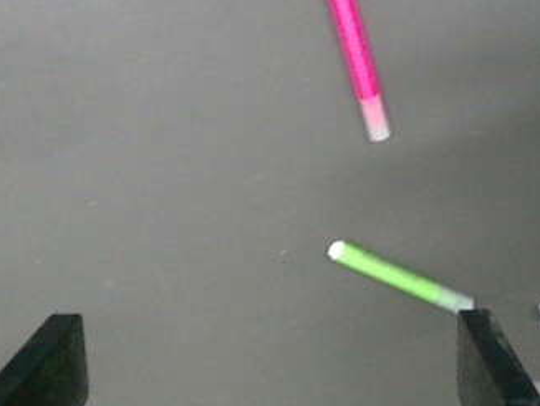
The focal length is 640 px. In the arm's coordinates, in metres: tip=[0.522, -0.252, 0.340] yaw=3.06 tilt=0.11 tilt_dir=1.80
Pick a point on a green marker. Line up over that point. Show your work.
Green marker: pixel (403, 275)
Where the gripper would land: (286, 104)
Error right in the image ≈ 0.093 m
Error up in the image ≈ -0.147 m
Image right, in the arm's axes = (cos(yaw), sin(yaw)) = (cos(3.06), sin(3.06)) = (-0.997, 0.082)
Image up, in the arm's axes = (-sin(yaw), cos(yaw)) = (-0.082, -0.997)
Move = error right * image right + error up * image up = 0.093 * (-0.997, 0.082) + (-0.147) * (-0.082, -0.997) = (-0.081, 0.154) m
Target = tip + move = (0.522, -0.252) + (-0.081, 0.154) = (0.441, -0.098) m
Length of the move = sqrt((-0.081)^2 + 0.154^2) = 0.174 m
Already lined up (within 0.02 m)? 0.174 >= 0.02, so no
